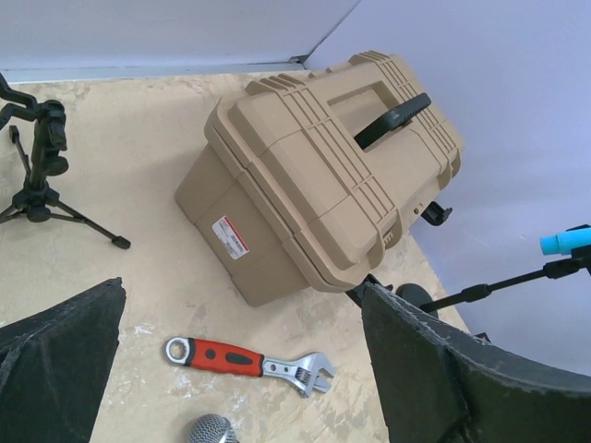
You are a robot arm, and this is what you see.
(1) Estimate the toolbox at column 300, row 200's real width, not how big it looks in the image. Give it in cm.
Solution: Around 24.5 cm across.
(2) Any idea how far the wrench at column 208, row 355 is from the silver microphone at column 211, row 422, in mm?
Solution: Close to 83 mm.
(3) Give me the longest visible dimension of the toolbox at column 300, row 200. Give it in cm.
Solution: About 35.6 cm.
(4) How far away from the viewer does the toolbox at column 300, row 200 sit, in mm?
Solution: The toolbox at column 300, row 200 sits about 407 mm away.
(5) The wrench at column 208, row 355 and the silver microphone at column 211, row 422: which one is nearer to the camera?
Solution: The silver microphone, by the look of it.
